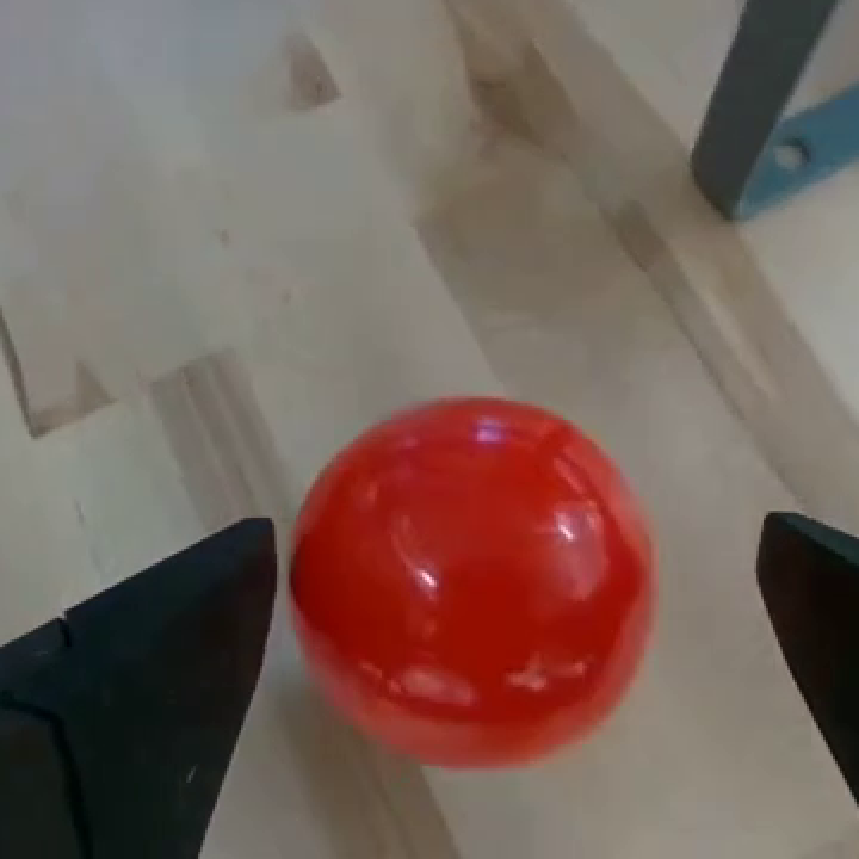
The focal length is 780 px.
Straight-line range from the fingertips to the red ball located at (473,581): 14 millimetres.
